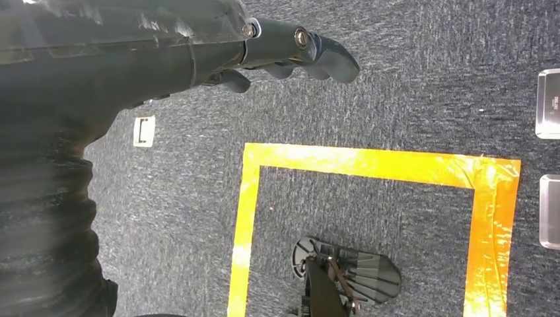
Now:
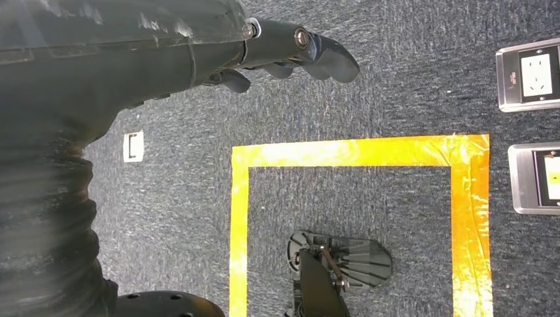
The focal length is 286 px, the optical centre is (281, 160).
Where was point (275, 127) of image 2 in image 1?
[291, 127]
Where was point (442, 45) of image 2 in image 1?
[479, 60]
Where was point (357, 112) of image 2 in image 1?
[379, 121]
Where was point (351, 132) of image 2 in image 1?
[371, 141]
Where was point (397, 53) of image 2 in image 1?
[429, 63]
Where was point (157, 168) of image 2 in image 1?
[166, 155]
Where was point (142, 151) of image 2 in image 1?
[153, 137]
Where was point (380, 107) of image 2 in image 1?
[405, 118]
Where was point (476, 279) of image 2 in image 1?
[489, 309]
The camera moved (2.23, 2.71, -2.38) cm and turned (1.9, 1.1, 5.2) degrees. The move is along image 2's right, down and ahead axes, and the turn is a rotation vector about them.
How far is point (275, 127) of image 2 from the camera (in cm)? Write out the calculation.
In image 1: (291, 127)
Lens distortion: small
Corrected for the turn = (291, 127) rotated by (-1.9, -1.1, -5.2) degrees = (283, 136)
Shift in y = 136 - 127 = 9 px, too small to triangulate
Estimated depth ≈ 78.5 cm
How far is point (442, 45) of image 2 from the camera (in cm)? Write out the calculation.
In image 1: (479, 60)
Lens distortion: small
Corrected for the turn = (479, 60) rotated by (-1.9, -1.1, -5.2) degrees = (460, 55)
Shift in x = 460 - 442 = 18 px
Pixels from centre = 460 - 281 = 179 px
Depth = (focal length × move right - pixels from centre × move ahead) / shift = (286 × 2.23 - 179 × (-2.38)) / 18 = (637.78 - (-426.02)) / 18 = 1063.8 / 18 = 59.1 cm
